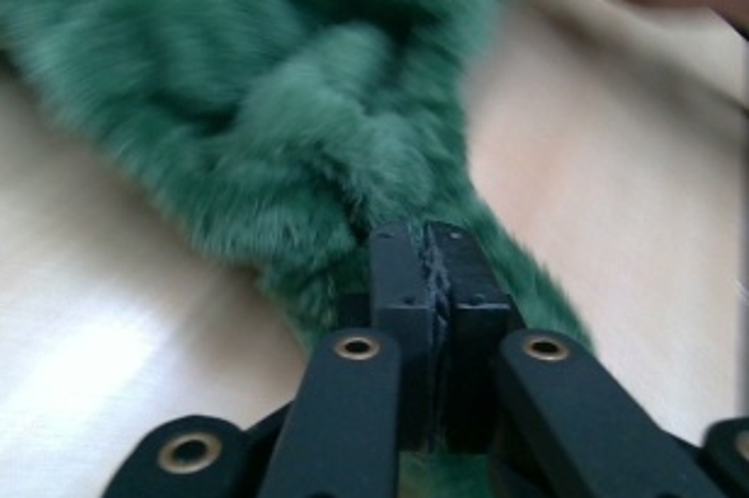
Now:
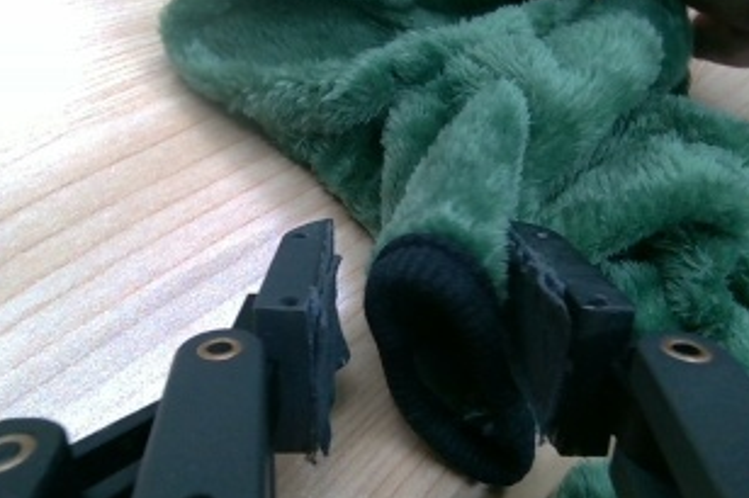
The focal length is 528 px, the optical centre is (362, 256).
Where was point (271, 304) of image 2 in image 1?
on the gripper
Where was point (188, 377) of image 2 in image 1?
on the gripper
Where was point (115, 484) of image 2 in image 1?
on the gripper
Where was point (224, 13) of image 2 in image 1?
out of view
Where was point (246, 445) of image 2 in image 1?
on the gripper
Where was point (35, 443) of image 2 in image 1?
on the gripper
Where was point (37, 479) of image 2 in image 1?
on the gripper
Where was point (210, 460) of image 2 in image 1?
on the gripper
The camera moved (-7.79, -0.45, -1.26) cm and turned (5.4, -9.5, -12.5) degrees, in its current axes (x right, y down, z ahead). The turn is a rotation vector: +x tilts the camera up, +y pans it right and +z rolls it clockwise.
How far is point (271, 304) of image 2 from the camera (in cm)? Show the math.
In image 1: it moves with the camera, so can't triangulate
Depth ≈ 7.4 cm
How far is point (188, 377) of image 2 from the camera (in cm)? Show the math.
In image 1: it moves with the camera, so can't triangulate
Depth ≈ 6.5 cm
